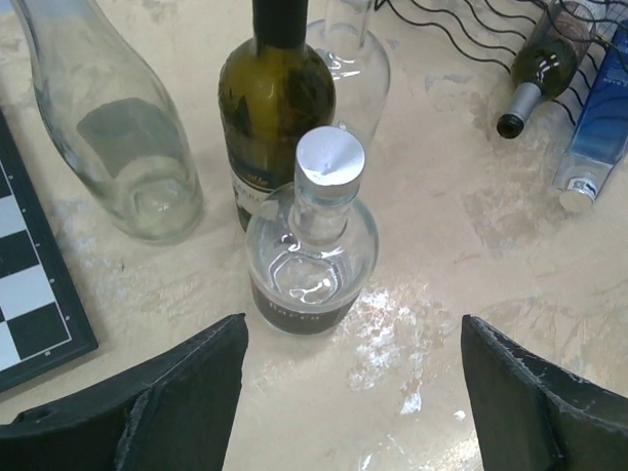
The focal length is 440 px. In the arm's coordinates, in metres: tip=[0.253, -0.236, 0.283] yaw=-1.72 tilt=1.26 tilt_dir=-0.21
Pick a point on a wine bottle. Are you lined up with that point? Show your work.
Wine bottle: at (275, 76)
Spot straight below the gripper: (306, 398)
Error right in the picture ≈ -0.040 m
Error up in the picture ≈ 0.154 m
Picture right, in the arm's axes = (cos(yaw), sin(yaw)) = (cos(-1.72), sin(-1.72)) = (-0.149, -0.989)
Picture up, in the arm's axes = (-sin(yaw), cos(yaw)) = (0.989, -0.149)
Move = error right · picture right + error up · picture up = -0.040 · (-0.149, -0.989) + 0.154 · (0.989, -0.149) = (0.158, 0.017) m
Target = tip + move = (0.253, -0.236) + (0.158, 0.017) = (0.411, -0.219) m
Length of the move = √(0.158² + 0.017²) = 0.159 m
Lined up (within 0.02 m)? 0.159 ≥ 0.02, so no
